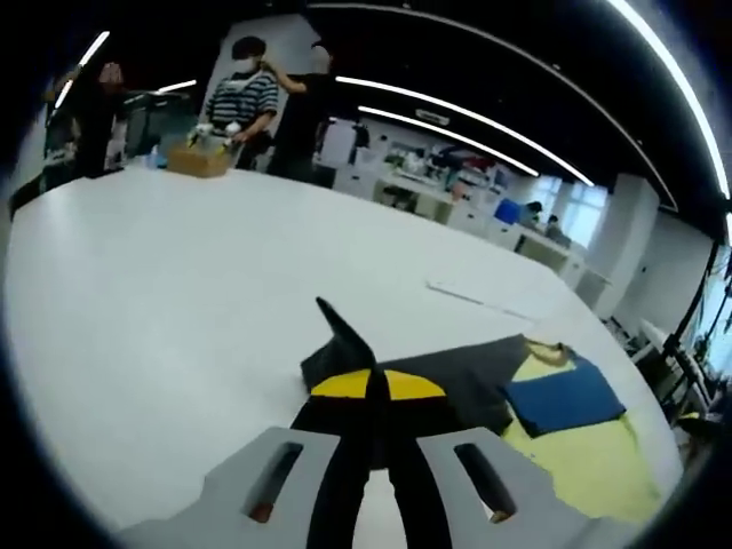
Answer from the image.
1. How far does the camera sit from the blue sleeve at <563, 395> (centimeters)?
Maybe 24.1 cm.
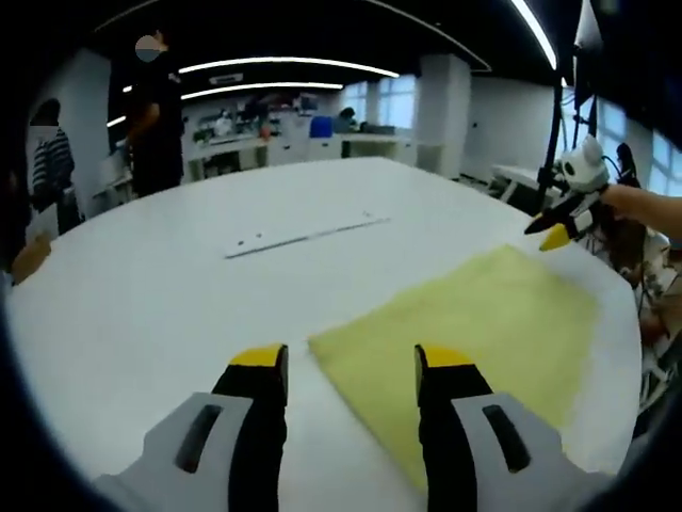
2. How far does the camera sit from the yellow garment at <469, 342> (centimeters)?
Maybe 17.9 cm.
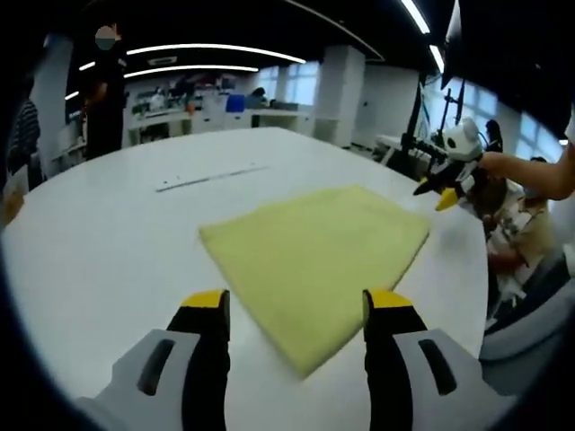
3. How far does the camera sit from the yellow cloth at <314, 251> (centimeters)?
Maybe 23.7 cm.
